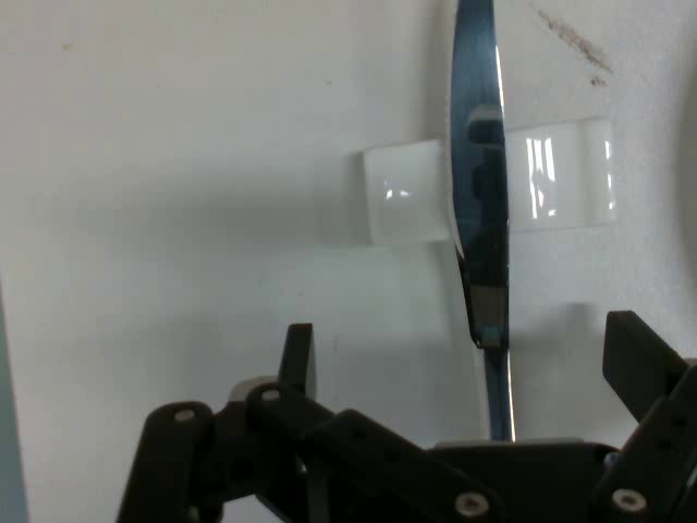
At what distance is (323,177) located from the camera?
220mm

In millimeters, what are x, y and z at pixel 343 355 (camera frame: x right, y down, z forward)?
(-2, 33, 225)

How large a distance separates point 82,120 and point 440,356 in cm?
14.9

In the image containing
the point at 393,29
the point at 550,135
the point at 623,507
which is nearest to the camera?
the point at 623,507

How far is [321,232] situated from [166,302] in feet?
0.203

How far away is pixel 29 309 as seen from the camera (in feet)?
0.801

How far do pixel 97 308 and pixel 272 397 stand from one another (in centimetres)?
13.0

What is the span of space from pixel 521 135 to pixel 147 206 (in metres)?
0.128

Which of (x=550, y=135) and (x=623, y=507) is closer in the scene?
(x=623, y=507)

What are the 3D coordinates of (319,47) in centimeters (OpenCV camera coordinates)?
(-1.0, -7.0, 21.7)

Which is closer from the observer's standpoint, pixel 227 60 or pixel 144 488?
pixel 144 488

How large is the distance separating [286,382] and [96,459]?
13.7 centimetres

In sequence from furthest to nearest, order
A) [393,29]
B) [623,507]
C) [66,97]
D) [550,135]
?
[66,97]
[393,29]
[550,135]
[623,507]

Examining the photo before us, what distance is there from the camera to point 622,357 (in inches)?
6.73

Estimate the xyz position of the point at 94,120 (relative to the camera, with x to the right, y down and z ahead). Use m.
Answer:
(-0.090, -0.049, 0.233)

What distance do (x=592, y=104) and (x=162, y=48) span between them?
14.2cm

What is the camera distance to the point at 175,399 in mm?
237

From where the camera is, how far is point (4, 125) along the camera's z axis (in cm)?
23.9

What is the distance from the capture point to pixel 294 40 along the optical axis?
21.8 centimetres

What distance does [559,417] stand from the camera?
0.213 m

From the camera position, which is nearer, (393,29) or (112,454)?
(393,29)

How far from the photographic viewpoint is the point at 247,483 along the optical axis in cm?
13.1

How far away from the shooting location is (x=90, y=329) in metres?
0.240
